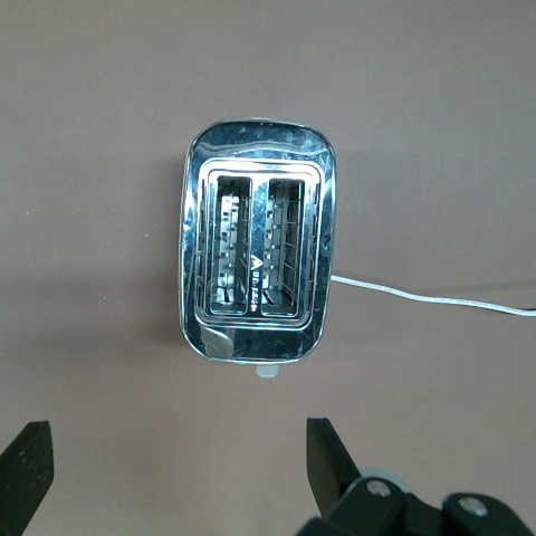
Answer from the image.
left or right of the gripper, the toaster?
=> Right.
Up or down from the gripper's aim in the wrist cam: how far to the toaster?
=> 57 mm up.
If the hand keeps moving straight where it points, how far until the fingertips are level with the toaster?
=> 273 mm.
